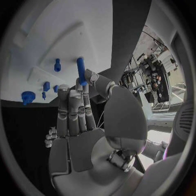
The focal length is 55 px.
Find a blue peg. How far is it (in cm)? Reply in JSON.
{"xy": [81, 70], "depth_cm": 10.8}
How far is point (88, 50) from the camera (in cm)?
10.2
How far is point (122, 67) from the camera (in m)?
0.24
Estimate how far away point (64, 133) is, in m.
0.07
